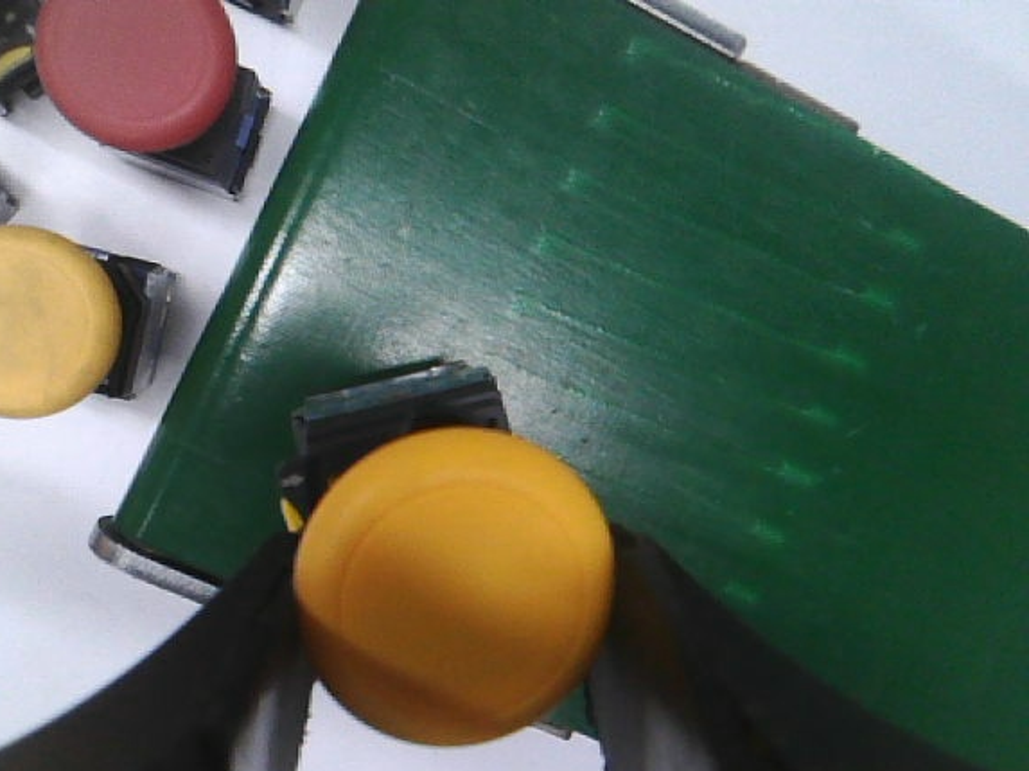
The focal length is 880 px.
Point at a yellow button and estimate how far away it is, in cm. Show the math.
Pixel: (17, 310)
Endpoints: (18, 227), (18, 416)
Span in pixels = 416 - 227 = 189 px
Real span: about 3.7 cm
Distance = focal length * real span / span in pixels = 880 * 3.7 / 189 = 17.2 cm
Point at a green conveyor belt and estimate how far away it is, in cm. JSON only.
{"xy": [755, 322], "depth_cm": 19.8}
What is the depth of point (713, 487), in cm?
19.9
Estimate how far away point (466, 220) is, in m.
0.188
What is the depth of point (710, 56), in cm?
19.1
